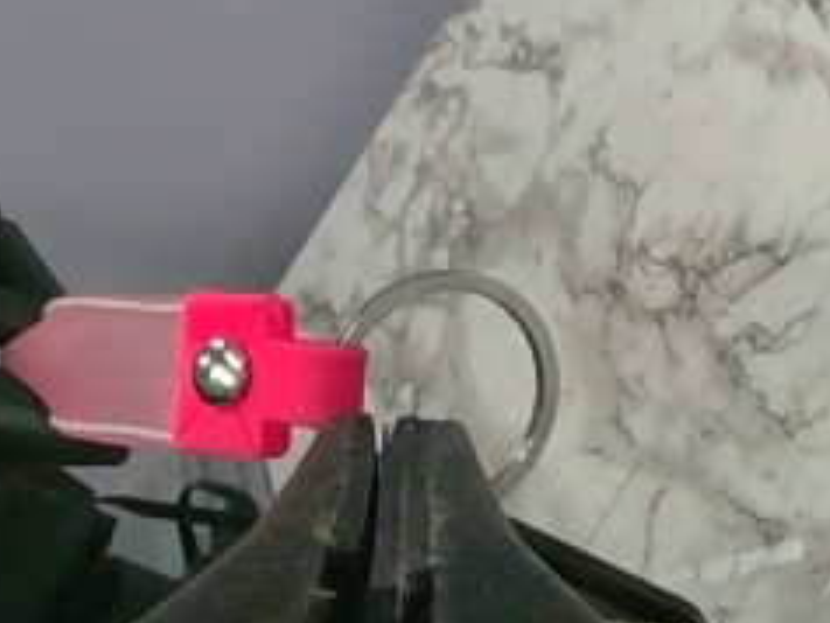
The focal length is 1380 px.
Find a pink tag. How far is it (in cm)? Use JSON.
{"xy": [211, 372], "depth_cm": 16.9}
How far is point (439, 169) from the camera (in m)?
0.629
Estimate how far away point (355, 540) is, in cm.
10.6
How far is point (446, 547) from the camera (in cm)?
10.3
